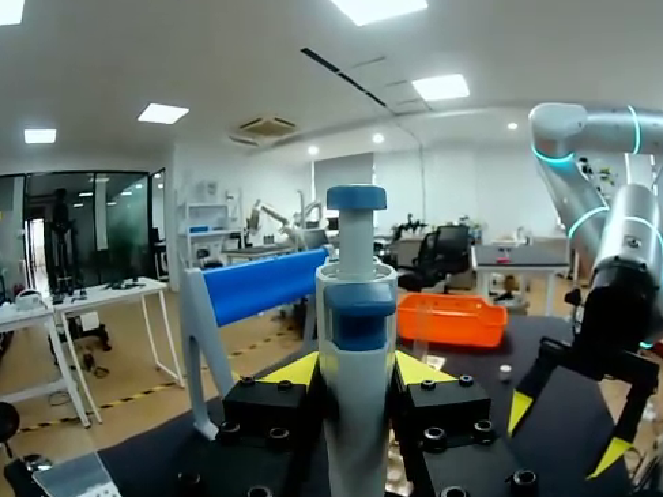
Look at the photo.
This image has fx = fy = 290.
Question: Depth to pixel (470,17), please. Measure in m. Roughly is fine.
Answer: 1.5 m

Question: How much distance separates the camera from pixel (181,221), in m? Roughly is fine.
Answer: 4.4 m

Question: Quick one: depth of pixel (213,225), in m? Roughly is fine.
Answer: 4.9 m

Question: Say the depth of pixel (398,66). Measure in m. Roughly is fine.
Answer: 2.5 m

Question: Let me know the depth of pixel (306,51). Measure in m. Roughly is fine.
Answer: 2.2 m

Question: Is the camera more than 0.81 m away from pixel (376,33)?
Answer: Yes

